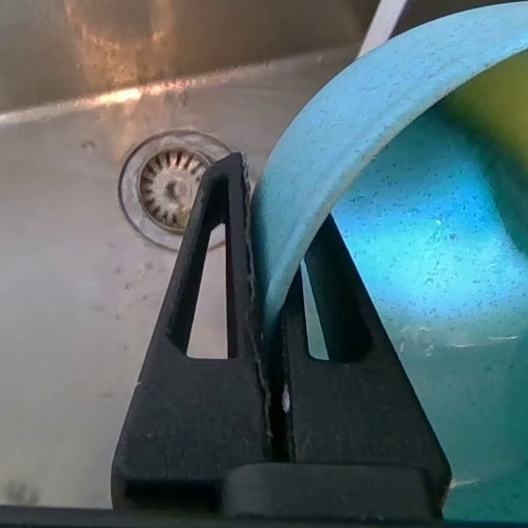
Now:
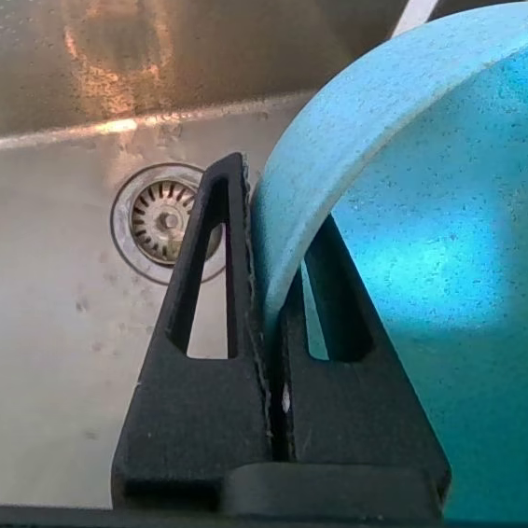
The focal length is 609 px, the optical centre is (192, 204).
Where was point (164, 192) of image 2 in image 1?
[172, 160]
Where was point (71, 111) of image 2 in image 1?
[74, 83]
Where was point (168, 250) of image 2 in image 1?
[178, 217]
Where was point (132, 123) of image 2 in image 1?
[137, 92]
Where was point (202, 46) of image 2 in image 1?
[203, 9]
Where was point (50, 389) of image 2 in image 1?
[67, 359]
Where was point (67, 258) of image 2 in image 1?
[77, 230]
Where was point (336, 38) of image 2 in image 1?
out of view
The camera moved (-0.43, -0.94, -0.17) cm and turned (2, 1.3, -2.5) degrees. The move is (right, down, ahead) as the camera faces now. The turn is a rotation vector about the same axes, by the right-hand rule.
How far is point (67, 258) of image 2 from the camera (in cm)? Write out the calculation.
In image 1: (77, 230)
Lens distortion: small
Without the rotation = (77, 230) rotated by (-2, -1.3, 2.5) degrees = (61, 246)
Disparity in y = 246 - 258 = -12 px
Pixels from centre = 246 - 204 = 42 px
Depth = (focal length * move down - pixels from centre * move ahead) / disparity = (609 * (-0.94) - 42 * (-0.17)) / (-12) = (-572.46 - (-7.14)) / (-12) = -565.32 / (-12) = 47.1 cm
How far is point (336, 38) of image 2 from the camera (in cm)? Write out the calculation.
In image 1: out of view, so can't triangulate
Depth ~ 47.7 cm
